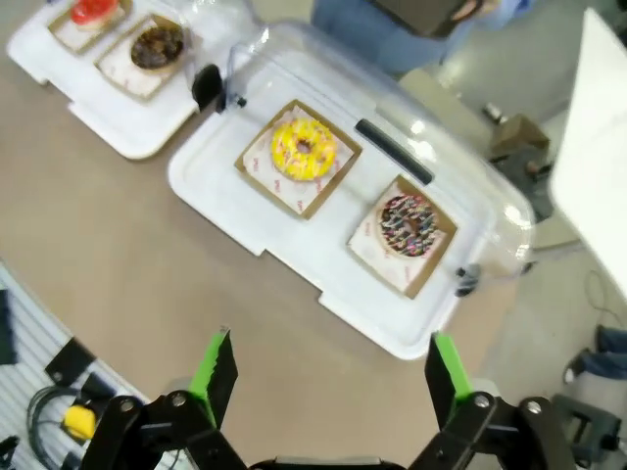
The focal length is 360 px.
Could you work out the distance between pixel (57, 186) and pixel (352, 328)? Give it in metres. about 0.496 m
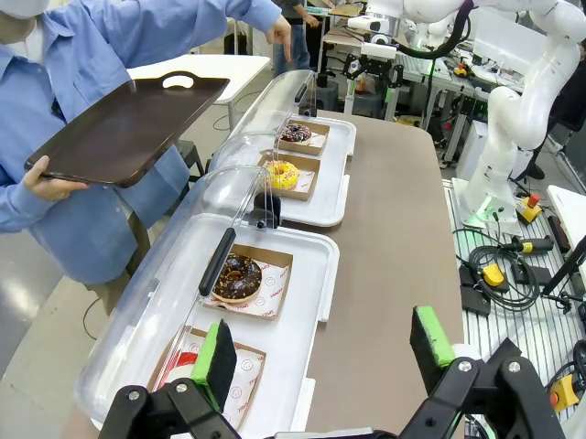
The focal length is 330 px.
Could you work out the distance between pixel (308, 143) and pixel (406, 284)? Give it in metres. about 0.556 m
